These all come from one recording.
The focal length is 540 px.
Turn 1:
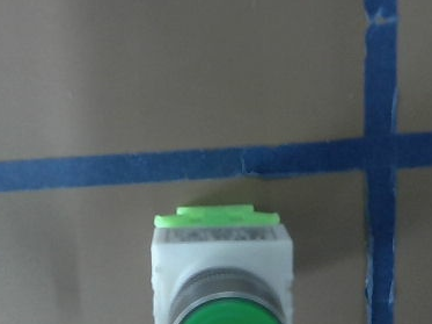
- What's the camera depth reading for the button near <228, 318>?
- 0.112 m.
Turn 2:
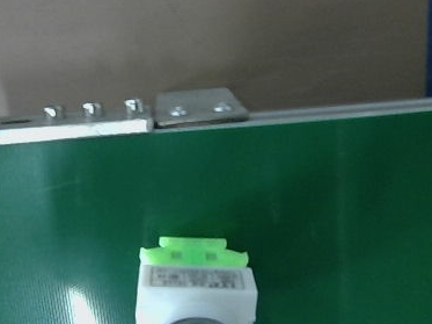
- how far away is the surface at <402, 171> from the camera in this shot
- 0.199 m.
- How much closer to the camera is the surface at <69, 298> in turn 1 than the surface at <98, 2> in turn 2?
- 0.064 m.
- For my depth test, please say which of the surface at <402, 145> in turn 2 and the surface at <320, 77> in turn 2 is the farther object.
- The surface at <320, 77> in turn 2.
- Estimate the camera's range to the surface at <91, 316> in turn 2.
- 0.203 m.
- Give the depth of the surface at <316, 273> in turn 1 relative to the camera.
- 0.177 m.
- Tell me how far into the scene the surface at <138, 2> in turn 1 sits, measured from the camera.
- 0.158 m.
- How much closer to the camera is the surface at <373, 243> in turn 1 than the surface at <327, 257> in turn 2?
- 0.029 m.
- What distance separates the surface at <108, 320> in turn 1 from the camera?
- 0.176 m.
